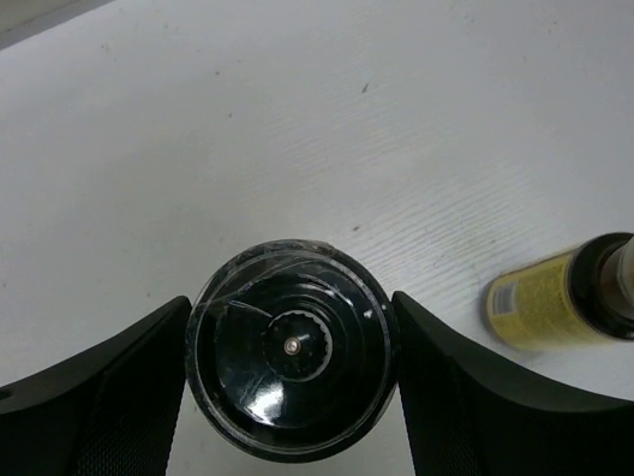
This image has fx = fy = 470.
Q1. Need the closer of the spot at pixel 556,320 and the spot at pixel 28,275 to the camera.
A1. spot at pixel 556,320

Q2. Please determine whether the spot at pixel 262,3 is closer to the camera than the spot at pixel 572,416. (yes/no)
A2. no

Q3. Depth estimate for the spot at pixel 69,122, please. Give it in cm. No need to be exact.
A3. 31

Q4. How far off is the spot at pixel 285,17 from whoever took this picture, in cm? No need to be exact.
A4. 31

